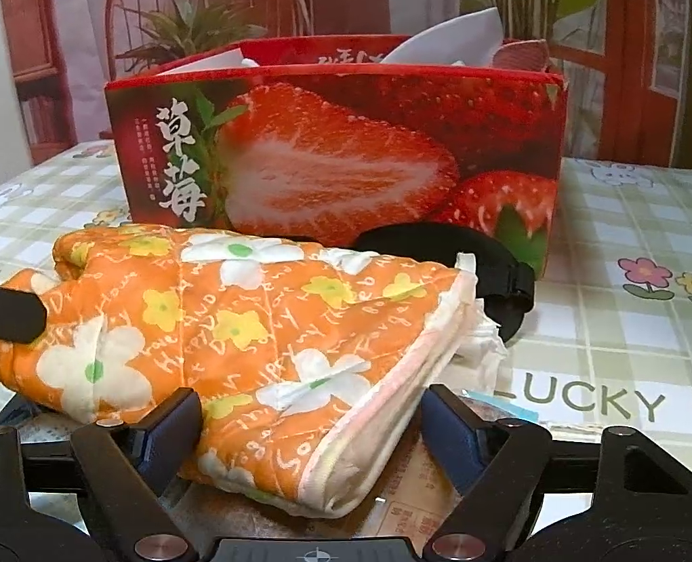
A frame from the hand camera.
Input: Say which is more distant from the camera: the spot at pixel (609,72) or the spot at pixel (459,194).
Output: The spot at pixel (609,72)
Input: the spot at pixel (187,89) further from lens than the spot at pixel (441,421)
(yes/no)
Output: Yes
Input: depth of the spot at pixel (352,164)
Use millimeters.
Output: 306 mm
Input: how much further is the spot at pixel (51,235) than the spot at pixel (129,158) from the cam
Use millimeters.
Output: 64 mm
